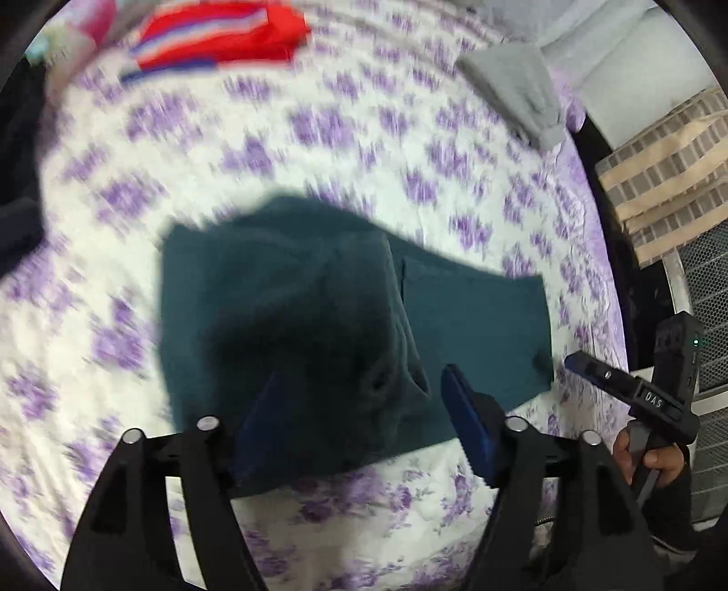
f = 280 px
Prompt: Depth of the spot at pixel [545, 159] from the viewer?
(a) 129.8 cm
(b) 78.1 cm
(c) 47.0 cm
(d) 28.3 cm
Response: (c) 47.0 cm

Prompt: Kindly provide the distance between the spot at pixel [565, 247] and the spot at pixel [433, 359].
(a) 37.0 cm
(b) 63.7 cm
Response: (a) 37.0 cm

Prompt: For this image, determine the depth of the spot at pixel [436, 451].
(a) 191.3 cm
(b) 87.5 cm
(c) 18.3 cm
(d) 40.0 cm
Response: (c) 18.3 cm

Prompt: How far would I have to move to get from the spot at pixel [404, 459] to the spot at pixel [518, 312] in a straight line?
(a) 19.3 cm
(b) 60.6 cm
(c) 34.2 cm
Response: (a) 19.3 cm

Prompt: Estimate how far from the lens the spot at pixel [518, 312] is.
(a) 9.4 cm
(b) 15.8 cm
(c) 26.5 cm
(d) 5.6 cm
Response: (c) 26.5 cm

Prompt: Guess how far the spot at pixel [374, 459] is from the lens.
(a) 16.0 cm
(b) 26.0 cm
Response: (a) 16.0 cm

